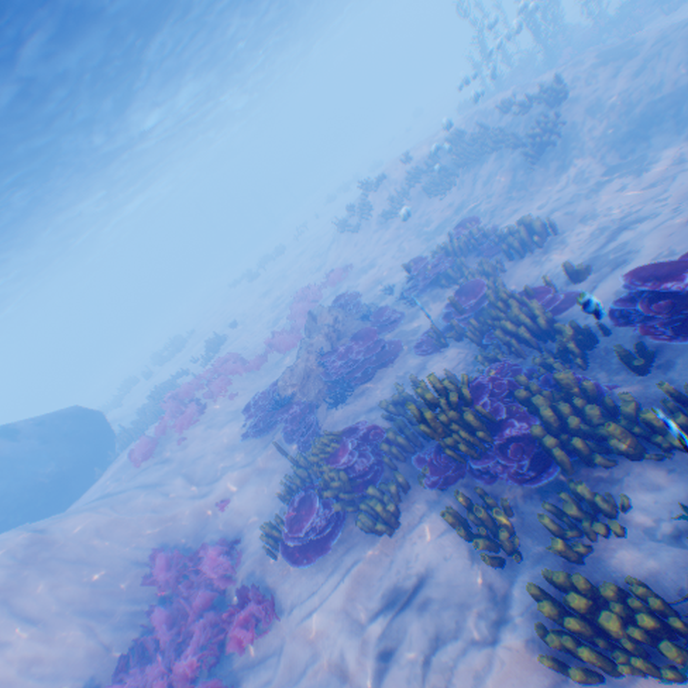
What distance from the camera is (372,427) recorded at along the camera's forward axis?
9.86m

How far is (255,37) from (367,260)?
783 inches

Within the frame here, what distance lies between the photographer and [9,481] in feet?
58.9

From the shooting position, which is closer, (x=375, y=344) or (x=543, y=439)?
(x=543, y=439)

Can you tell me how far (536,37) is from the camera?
82.5ft

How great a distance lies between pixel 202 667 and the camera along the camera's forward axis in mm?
8318

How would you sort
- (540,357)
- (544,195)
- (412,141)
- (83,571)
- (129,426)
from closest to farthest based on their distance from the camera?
(540,357) < (83,571) < (544,195) < (129,426) < (412,141)

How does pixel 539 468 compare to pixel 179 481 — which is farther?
pixel 179 481

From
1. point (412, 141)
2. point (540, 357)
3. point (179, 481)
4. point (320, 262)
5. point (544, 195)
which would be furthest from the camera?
point (412, 141)

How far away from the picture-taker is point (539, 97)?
56.8 ft

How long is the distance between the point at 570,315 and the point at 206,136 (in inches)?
1976

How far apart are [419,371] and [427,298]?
3.90 metres

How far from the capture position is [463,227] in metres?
15.2

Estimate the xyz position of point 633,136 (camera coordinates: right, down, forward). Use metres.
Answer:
(8.27, -5.91, 14.38)

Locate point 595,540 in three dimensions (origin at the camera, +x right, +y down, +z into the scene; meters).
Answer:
(3.04, 2.42, 5.62)

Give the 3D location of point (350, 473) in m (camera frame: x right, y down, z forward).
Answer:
(0.11, 2.74, 9.36)

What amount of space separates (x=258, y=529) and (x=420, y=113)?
51.1 metres

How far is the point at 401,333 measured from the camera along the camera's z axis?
1414 centimetres

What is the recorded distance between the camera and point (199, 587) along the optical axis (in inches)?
369

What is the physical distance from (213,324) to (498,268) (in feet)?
83.8

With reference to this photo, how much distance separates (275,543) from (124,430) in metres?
16.6

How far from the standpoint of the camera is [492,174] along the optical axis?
1868 centimetres
